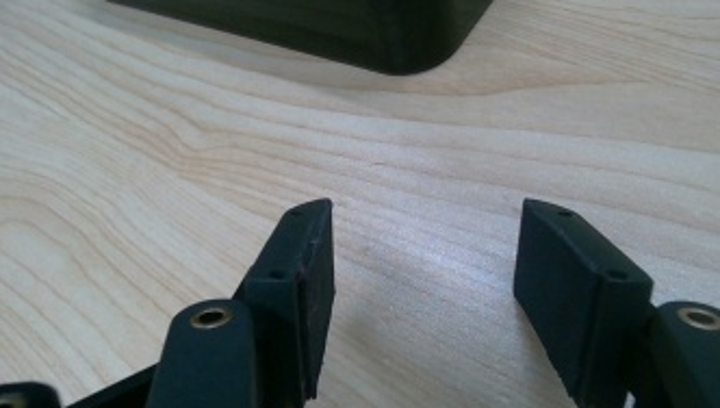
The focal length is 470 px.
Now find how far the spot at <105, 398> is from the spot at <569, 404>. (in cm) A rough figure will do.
8 cm
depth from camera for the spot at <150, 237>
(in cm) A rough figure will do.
15 cm
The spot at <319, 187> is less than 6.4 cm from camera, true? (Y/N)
N
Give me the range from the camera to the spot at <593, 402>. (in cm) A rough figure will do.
7 cm
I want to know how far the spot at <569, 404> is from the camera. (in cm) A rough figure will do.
9 cm
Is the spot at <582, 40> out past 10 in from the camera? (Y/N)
N
